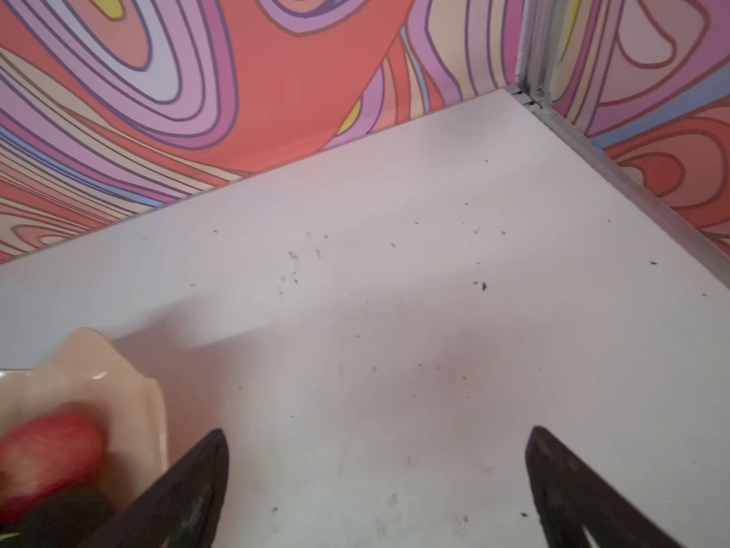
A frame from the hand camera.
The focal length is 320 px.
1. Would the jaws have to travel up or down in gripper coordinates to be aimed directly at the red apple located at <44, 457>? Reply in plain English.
In the gripper's frame, the vertical direction toward the red apple located at <44, 457> is down.
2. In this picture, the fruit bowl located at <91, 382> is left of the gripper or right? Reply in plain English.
To line up with the fruit bowl located at <91, 382>, the gripper must shift left.
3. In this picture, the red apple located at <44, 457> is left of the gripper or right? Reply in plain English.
To line up with the red apple located at <44, 457>, the gripper must shift left.
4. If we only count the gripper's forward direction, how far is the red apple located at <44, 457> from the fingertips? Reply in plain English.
The approach depth from the fingertips to the red apple located at <44, 457> is about 7.0 cm.
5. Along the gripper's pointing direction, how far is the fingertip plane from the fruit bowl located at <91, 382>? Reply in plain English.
The forward distance from the fingertips along the gripper's pointing direction to the fruit bowl located at <91, 382> is 11.1 cm.
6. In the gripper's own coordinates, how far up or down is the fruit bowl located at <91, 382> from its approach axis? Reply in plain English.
The TCP, moving up or down in the tool frame to center on the fruit bowl located at <91, 382>, needs to go 8.8 cm down.
